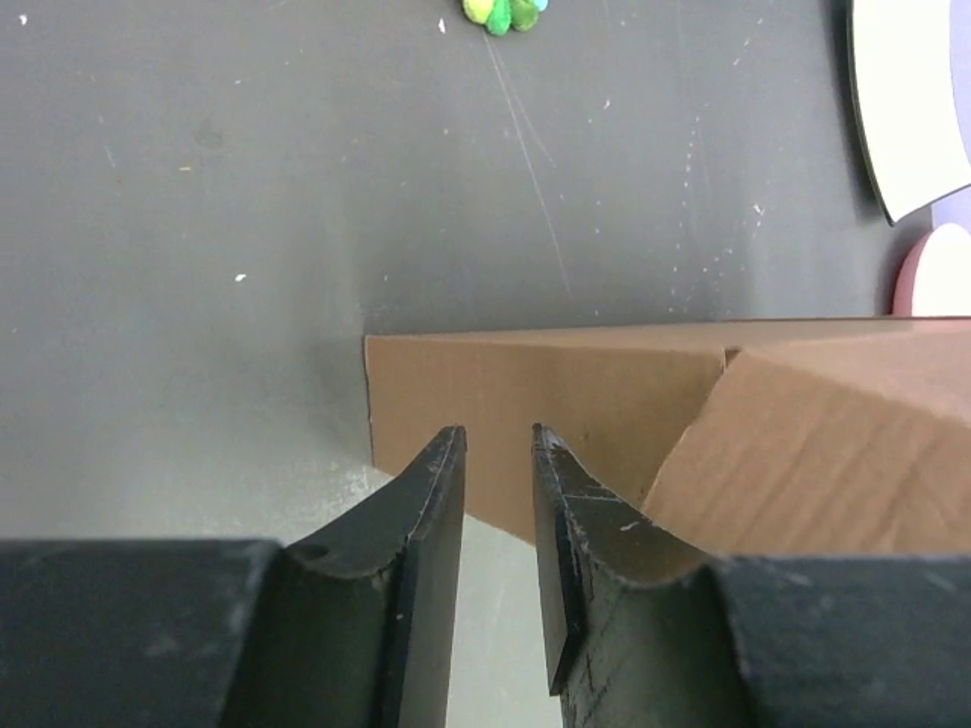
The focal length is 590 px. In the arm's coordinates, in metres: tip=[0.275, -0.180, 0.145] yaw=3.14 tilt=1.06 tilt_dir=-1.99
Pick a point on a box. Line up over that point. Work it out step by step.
Box: at (756, 436)
Going straight down, the gripper lands at: (325, 424)
Gap right in the picture ≈ 0.010 m
Gap up in the picture ≈ 0.004 m
Picture right, in the arm's axes = (cos(yaw), sin(yaw)) = (cos(3.14), sin(3.14)) = (-1.000, 0.002)
Picture up, in the arm's axes = (-sin(yaw), cos(yaw)) = (-0.002, -1.000)
Move = gap right · picture right + gap up · picture up = 0.010 · (-1.000, 0.002) + 0.004 · (-0.002, -1.000) = (-0.010, -0.004) m
New position = tip + move = (0.275, -0.180) + (-0.010, -0.004) = (0.265, -0.184) m
Distance to move = √((-0.010)² + (-0.004)²) = 0.011 m
Lined up before the move (within 0.02 m)? 0.011 < 0.02, so yes
